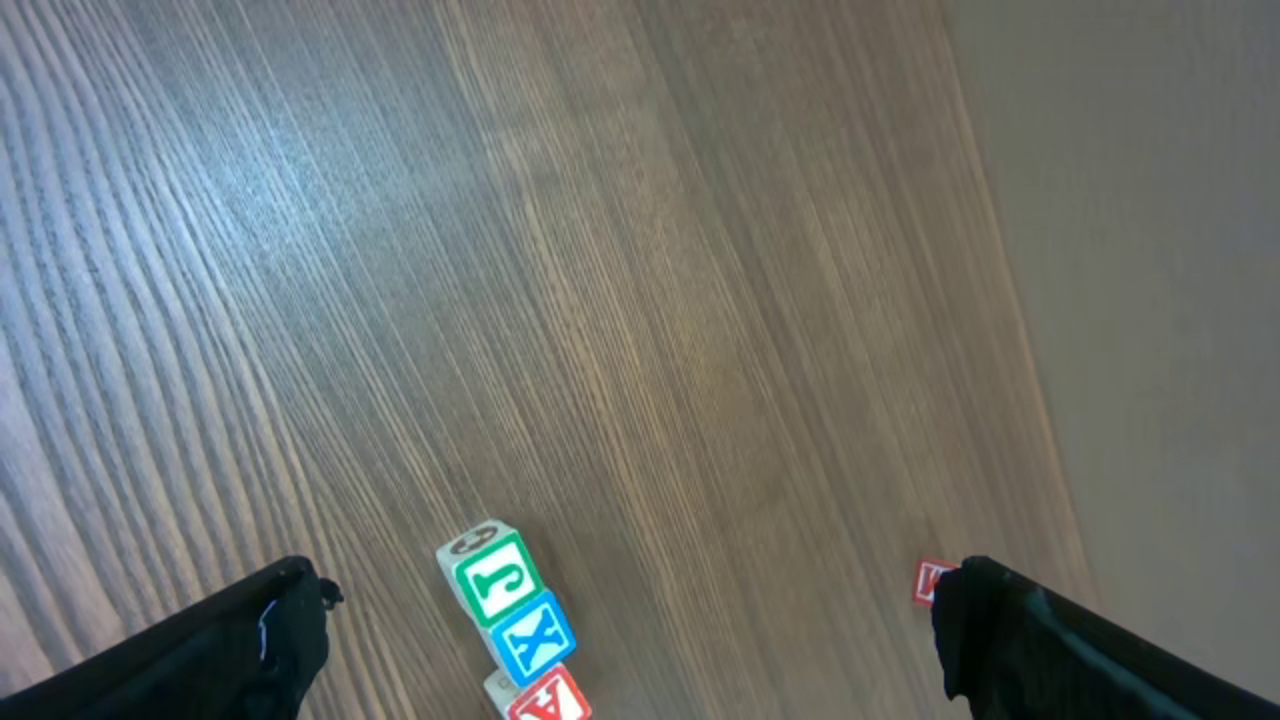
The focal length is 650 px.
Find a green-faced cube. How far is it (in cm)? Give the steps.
Position in the image: (487, 563)
Edges: (468, 531), (513, 611)
Size in the image = √((513 − 468)² + (611 − 531)²) = 92 px
Real size ≈ 3.8 cm
Depth = focal length × real size ÷ size in the image = 650 × 3.8 ÷ 92 = 26.8 cm
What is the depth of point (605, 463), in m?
0.32
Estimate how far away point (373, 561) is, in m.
0.26
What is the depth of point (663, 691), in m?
0.33
